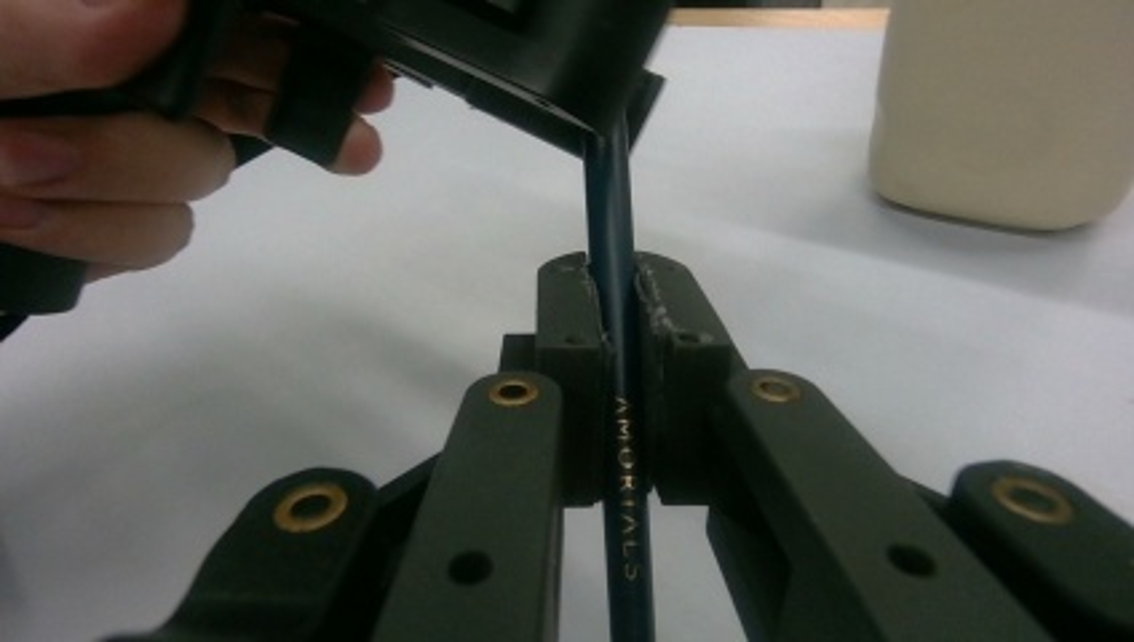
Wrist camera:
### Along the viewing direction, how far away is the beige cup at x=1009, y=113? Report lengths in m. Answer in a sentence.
Relative to the camera, the beige cup at x=1009, y=113 sits at a depth of 0.184 m.

